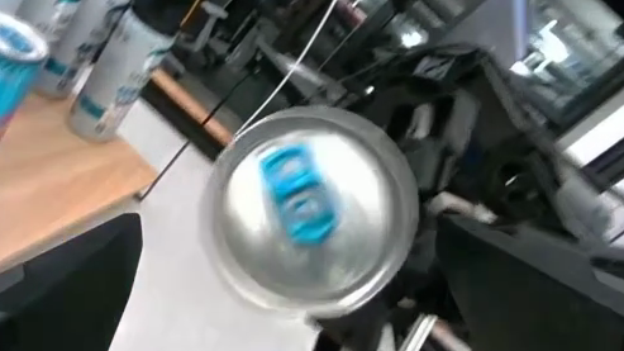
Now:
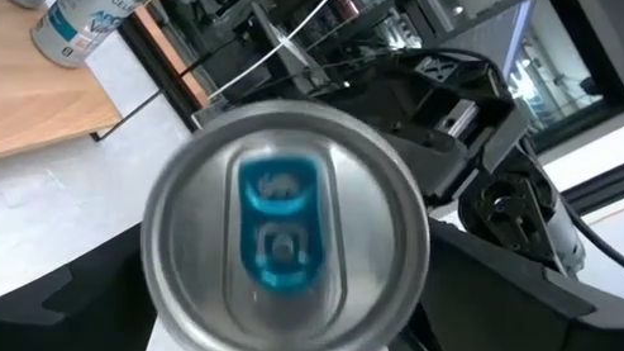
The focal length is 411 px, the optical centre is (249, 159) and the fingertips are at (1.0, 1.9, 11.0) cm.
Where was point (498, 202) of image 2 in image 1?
[510, 181]
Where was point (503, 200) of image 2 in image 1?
[515, 179]
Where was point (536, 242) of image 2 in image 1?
[551, 212]
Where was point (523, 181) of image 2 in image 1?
[529, 159]
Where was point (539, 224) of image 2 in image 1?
[550, 195]
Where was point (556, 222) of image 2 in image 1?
[569, 190]
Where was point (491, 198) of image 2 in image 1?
[503, 179]
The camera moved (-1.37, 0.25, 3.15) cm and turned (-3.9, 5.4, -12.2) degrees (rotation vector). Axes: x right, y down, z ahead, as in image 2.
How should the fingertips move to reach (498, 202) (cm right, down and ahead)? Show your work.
In image 1: (510, 181)
Lens distortion: small
With the camera's turn undone = (510, 181) rotated by (3.9, -5.4, 12.2) degrees = (451, 200)
Shift in x = 451 - 498 = -47 px
Pixels from centre = 451 - 249 = 202 px
Depth = (focal length * move right - pixels from centre * move ahead) / shift = (411 * (-1.37) - 202 * 3.15) / (-47) = (-563.07 - 636.3) / (-47) = -1199.37 / (-47) = 25.5 cm
Right of the camera: about 15.6 cm
Down from the camera: about 2.7 cm
Offset = (right, down, depth) - fingertips = (15.6, 2.7, 25.5) - (1.0, 1.9, 11.0) = (14.6, 0.8, 14.5) cm
Between the fingers? no
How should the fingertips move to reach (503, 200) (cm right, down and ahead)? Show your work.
In image 1: (515, 179)
Lens distortion: small
With the camera's turn undone = (515, 179) rotated by (3.9, -5.4, 12.2) degrees = (456, 199)
Shift in x = 456 - 503 = -47 px
Pixels from centre = 456 - 249 = 207 px
Depth = (focal length * move right - pixels from centre * move ahead) / shift = (411 * (-1.37) - 207 * 3.15) / (-47) = (-563.07 - 652.05) / (-47) = -1215.12 / (-47) = 25.9 cm
Right of the camera: about 16.1 cm
Down from the camera: about 2.7 cm
Offset = (right, down, depth) - fingertips = (16.1, 2.7, 25.9) - (1.0, 1.9, 11.0) = (15.1, 0.8, 14.9) cm
Between the fingers? no
